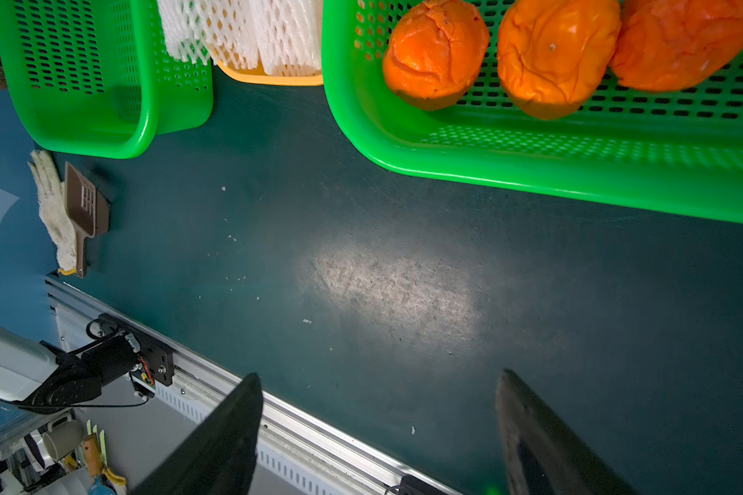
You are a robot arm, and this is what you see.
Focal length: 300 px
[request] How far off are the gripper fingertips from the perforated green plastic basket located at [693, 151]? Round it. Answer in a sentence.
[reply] The distance separating the perforated green plastic basket located at [693, 151] from the fingertips is 0.22 m.
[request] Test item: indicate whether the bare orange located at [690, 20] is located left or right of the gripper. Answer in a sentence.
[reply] The side of the gripper that the bare orange located at [690, 20] is on is the right.
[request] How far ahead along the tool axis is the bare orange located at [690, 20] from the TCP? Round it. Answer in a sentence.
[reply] Moving straight along its axis, the tool tip reaches the level of the bare orange located at [690, 20] after 0.11 m.
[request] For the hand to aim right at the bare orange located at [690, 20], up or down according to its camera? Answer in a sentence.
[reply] Judging by the wrist camera, the tool tip reaches alignment with the bare orange located at [690, 20] by moving up.
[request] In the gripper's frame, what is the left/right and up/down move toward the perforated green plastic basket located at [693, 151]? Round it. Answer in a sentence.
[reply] The in-plane displacement from the gripper axis to the perforated green plastic basket located at [693, 151] amounts to 0.19 m right and 0.05 m up.
